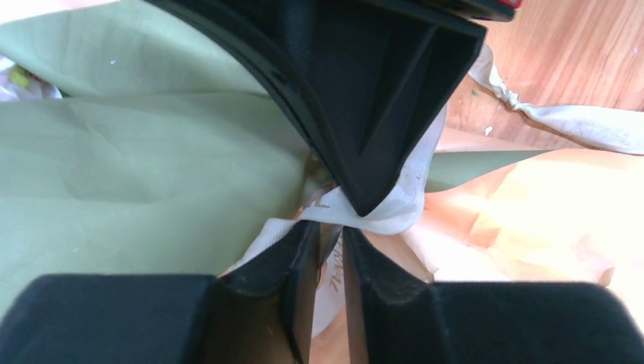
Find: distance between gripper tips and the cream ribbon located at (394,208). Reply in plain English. I estimate 3.3 centimetres.
